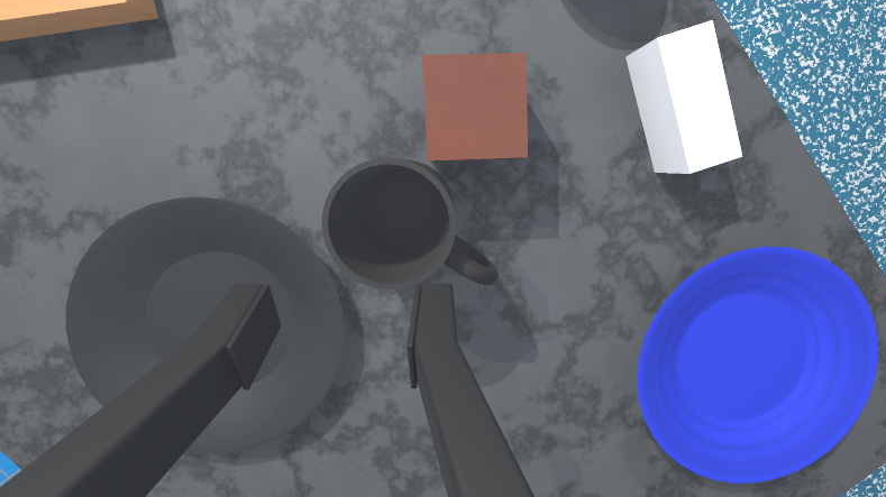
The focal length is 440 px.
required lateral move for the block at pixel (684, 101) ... Right.
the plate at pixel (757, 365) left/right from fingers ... Right: 257 millimetres.
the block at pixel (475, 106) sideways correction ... Right: 41 millimetres.
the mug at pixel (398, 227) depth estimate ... 305 millimetres.
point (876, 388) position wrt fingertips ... Right: 361 millimetres, down: 204 millimetres and forward: 125 millimetres.
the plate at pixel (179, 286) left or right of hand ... Left.
